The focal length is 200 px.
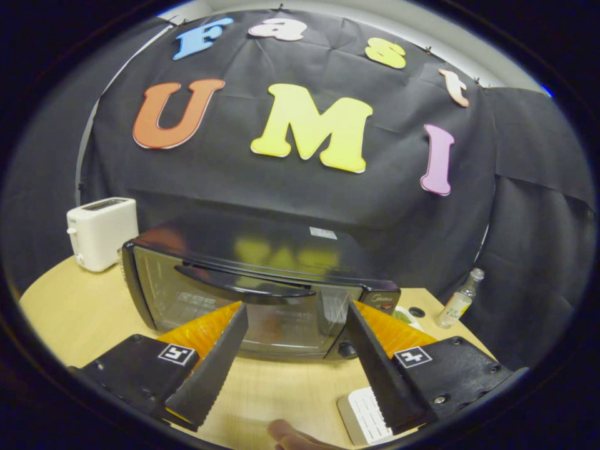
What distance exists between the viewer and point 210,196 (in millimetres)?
536

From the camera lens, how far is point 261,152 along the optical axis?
0.54m

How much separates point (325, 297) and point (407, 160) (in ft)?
1.98

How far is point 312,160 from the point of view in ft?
1.84

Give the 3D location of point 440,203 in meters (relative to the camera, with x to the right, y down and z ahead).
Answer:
(0.520, -0.098, 0.629)

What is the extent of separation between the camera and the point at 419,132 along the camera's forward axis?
0.57 meters

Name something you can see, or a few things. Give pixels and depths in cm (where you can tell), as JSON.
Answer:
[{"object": "white toaster", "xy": [101, 233]}, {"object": "small clear bottle", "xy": [461, 300]}, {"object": "light wooden table", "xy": [77, 312]}, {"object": "dark curved handle", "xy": [243, 281], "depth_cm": 18.3}]

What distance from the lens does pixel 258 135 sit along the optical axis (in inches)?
20.70

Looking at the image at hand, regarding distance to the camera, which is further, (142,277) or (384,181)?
(384,181)

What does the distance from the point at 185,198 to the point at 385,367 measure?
2.014 ft

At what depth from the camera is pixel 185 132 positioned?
0.48 metres

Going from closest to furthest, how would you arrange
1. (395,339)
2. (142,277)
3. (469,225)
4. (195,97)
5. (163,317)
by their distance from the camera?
(395,339) → (142,277) → (163,317) → (195,97) → (469,225)

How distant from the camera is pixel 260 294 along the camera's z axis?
17.4 centimetres

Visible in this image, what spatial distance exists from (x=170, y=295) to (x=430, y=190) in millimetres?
776

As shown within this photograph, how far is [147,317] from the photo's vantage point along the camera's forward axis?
200mm

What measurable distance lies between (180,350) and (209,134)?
0.61 meters

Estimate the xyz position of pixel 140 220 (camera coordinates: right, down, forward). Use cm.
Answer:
(-51.0, -2.4, 51.2)

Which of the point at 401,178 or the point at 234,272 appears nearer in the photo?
the point at 234,272
